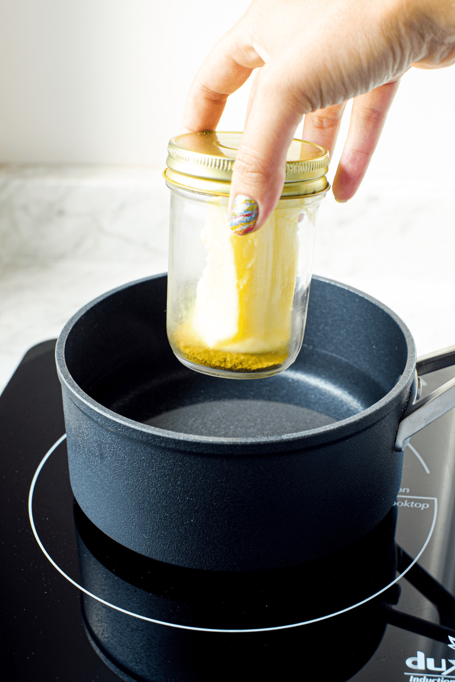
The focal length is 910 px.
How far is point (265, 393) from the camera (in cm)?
60.1
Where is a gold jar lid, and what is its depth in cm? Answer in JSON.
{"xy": [219, 161], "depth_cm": 40.0}
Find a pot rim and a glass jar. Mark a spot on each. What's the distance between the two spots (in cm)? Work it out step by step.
Pot rim: pixel (235, 442), depth: about 38.9 cm
Glass jar: pixel (237, 270), depth: about 42.9 cm
Gap in the image plane: about 7.7 cm
Depth gap = 42.9 - 38.9 = 4.0 cm
Total distance = sqrt(gap in the image plane^2 + depth gap^2) = sqrt(7.7^2 + 4.0^2) = 8.7 cm
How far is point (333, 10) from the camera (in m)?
0.381
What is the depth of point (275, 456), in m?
0.395
